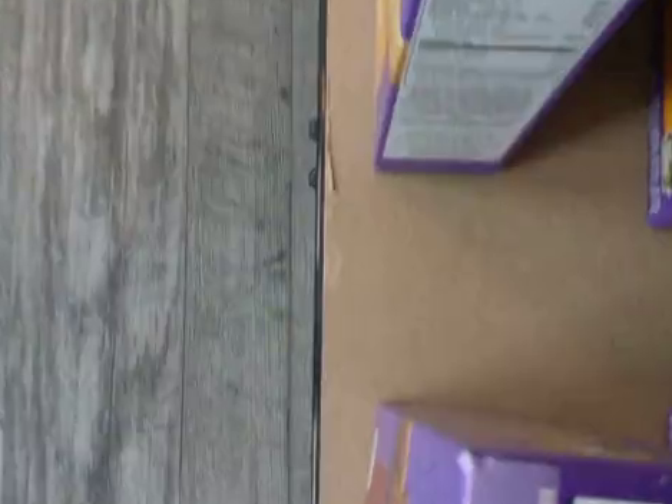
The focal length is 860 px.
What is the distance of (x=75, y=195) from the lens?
0.394 metres

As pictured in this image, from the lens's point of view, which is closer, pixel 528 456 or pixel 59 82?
pixel 528 456

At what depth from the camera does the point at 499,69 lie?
0.216m

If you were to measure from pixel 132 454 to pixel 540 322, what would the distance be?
186 millimetres

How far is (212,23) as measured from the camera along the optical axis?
1.334 feet

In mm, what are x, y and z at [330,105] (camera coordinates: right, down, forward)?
(-2, -56, 332)

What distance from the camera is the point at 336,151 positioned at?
329 millimetres

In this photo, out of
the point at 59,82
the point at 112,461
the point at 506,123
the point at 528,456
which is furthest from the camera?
the point at 59,82

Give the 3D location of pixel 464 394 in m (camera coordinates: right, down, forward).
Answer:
(0.048, 0.053, 0.315)

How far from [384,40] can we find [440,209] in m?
0.089

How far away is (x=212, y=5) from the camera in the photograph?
0.408 meters

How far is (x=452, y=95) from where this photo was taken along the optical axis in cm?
23.6

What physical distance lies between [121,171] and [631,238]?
0.222 m

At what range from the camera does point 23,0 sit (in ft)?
1.334

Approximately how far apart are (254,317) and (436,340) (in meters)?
0.101

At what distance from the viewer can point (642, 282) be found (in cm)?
32.0

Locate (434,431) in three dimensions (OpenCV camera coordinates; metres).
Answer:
(0.018, 0.033, 0.155)

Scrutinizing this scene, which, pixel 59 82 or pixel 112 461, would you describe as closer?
pixel 112 461

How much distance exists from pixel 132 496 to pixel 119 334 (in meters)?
0.071

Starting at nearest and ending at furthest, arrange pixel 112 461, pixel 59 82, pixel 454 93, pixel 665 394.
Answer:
pixel 454 93, pixel 665 394, pixel 112 461, pixel 59 82

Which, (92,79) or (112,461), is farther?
(92,79)

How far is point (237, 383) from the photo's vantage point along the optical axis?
38.3 centimetres

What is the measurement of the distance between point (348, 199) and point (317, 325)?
4.9 centimetres
